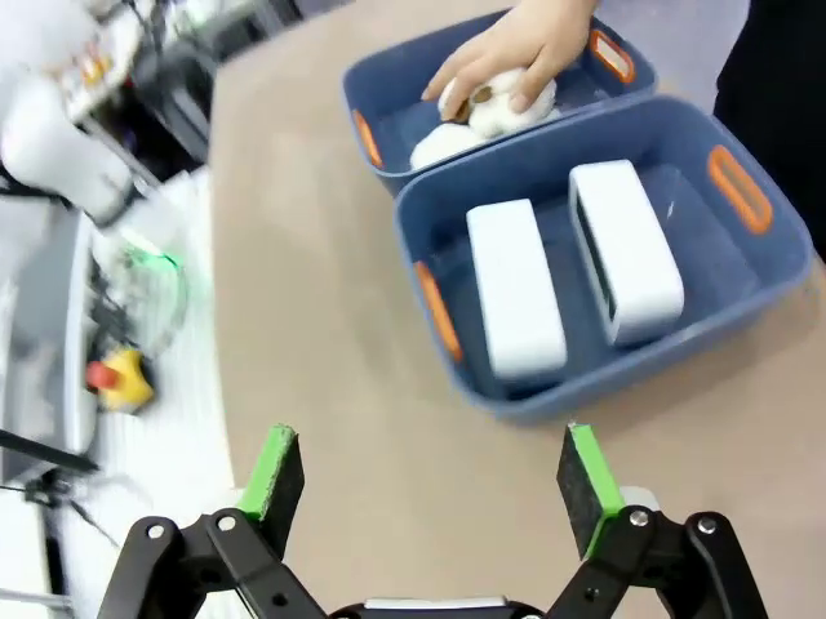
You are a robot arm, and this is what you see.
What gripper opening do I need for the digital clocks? Approx. 50mm
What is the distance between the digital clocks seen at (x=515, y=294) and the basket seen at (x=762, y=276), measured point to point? Approx. 225mm
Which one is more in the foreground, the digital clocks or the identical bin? The digital clocks
